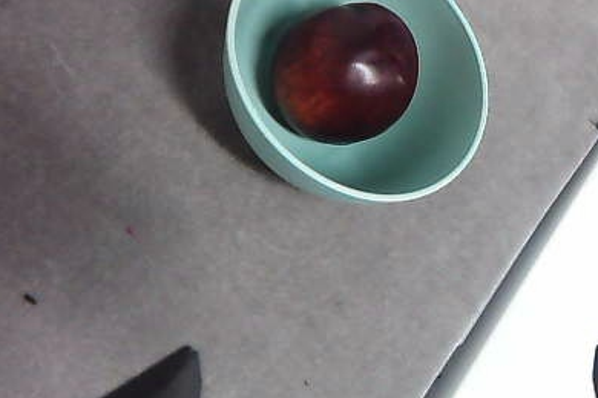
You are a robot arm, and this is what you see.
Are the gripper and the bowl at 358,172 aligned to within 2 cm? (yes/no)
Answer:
No.
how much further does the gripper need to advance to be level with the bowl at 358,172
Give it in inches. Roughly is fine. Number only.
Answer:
8
